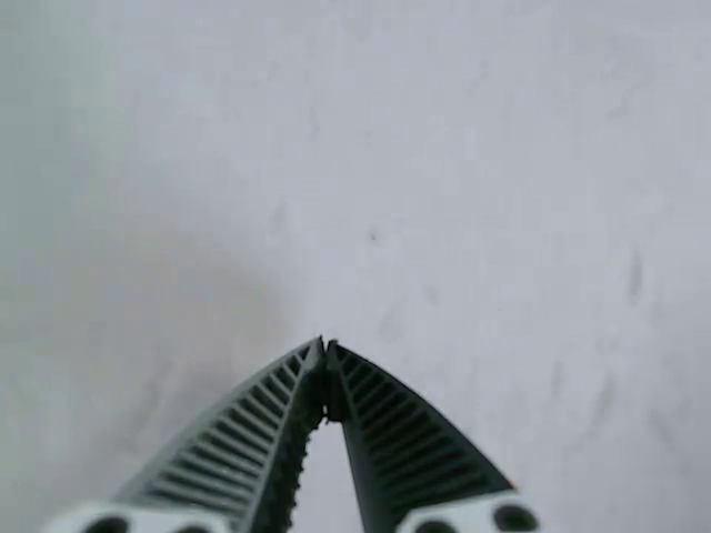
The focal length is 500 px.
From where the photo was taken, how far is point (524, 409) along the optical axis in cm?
15.9

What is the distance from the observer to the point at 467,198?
0.167 metres

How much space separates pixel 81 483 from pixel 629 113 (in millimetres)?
213

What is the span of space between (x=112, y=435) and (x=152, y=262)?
2.12 inches

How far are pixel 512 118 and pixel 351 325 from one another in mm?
89

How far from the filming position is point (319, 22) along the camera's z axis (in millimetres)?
172

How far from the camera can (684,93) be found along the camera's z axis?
173 mm

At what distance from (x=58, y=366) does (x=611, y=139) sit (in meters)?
0.194

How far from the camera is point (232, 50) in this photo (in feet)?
0.553

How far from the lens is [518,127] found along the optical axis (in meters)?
0.171

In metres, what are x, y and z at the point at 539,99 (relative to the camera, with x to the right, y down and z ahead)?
(0.063, -0.058, 0.172)

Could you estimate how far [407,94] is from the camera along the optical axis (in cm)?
17.0

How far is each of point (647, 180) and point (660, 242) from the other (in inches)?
0.84

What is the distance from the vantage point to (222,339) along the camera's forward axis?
0.518 feet

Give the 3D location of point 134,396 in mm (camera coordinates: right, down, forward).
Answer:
(-68, 39, 155)

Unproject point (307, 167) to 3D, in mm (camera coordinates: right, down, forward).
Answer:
(-16, -34, 166)

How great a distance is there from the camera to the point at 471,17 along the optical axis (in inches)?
6.88

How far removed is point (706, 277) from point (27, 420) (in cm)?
21.9
